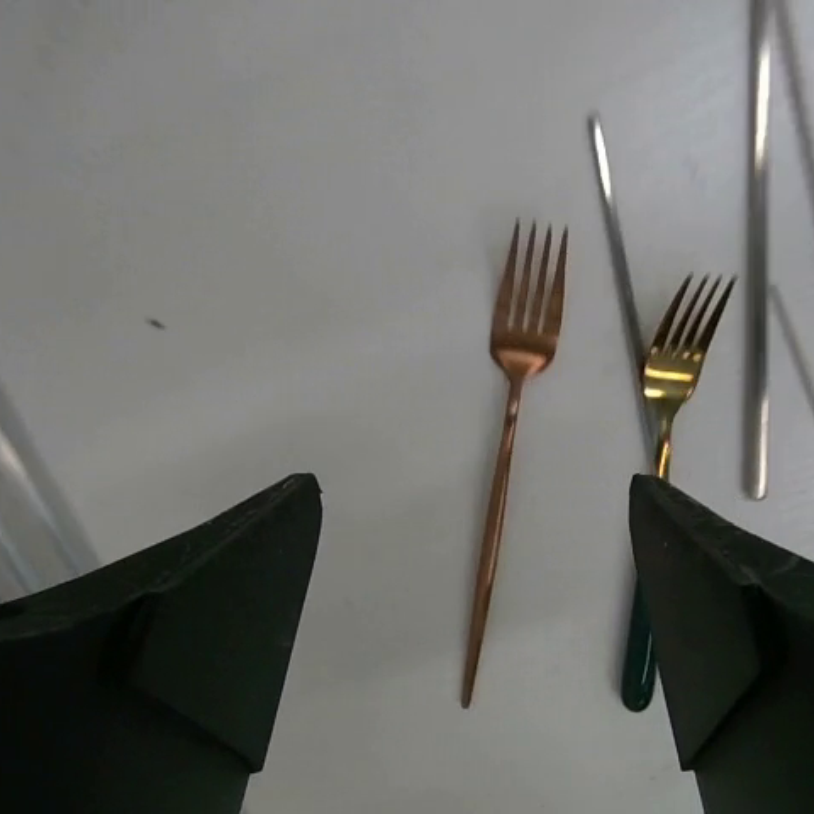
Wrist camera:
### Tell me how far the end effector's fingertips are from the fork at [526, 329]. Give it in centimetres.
12.6

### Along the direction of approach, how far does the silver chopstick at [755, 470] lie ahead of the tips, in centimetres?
7.1

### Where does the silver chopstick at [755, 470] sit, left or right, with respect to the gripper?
right

